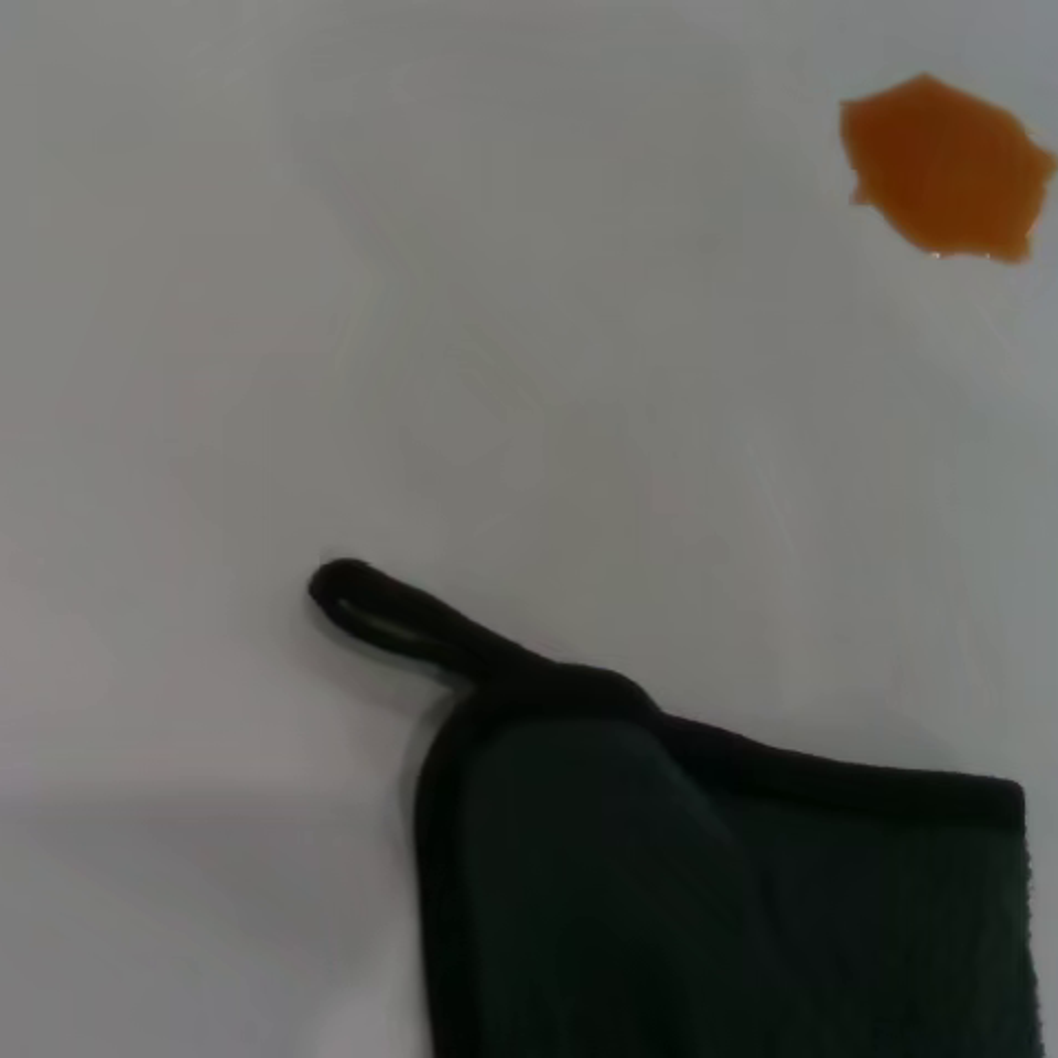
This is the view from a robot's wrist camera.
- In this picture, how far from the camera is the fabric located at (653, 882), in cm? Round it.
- 22 centimeters
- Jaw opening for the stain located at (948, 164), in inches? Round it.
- 2 inches
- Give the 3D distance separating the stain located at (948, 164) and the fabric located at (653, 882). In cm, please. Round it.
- 18 centimeters
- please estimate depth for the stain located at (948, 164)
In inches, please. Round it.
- 12 inches
